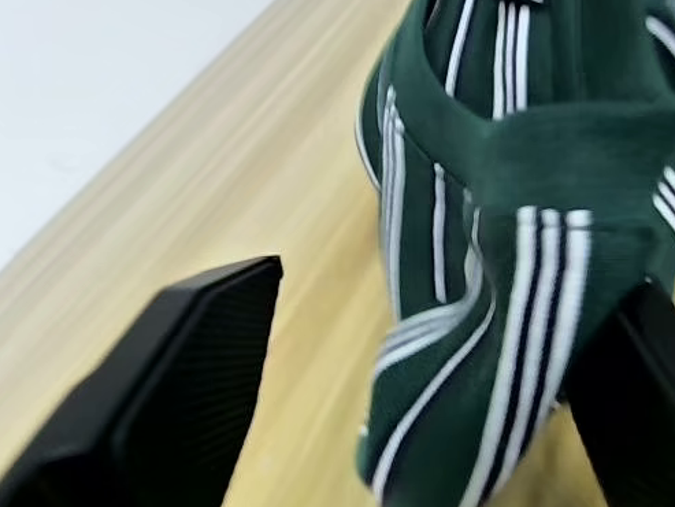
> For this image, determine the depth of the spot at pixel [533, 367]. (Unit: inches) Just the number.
3
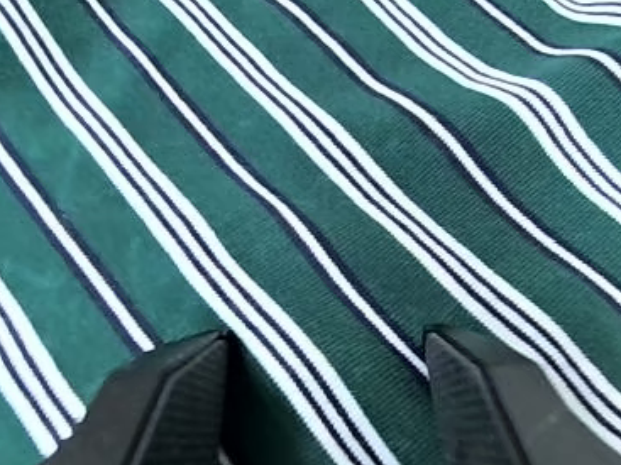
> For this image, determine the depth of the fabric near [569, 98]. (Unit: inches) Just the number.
5
